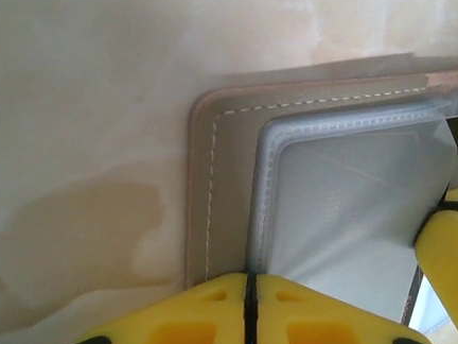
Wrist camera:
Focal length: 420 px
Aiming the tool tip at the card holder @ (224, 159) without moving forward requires 0.005 m to the left and 0.034 m up.
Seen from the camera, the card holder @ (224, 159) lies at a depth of 0.079 m.
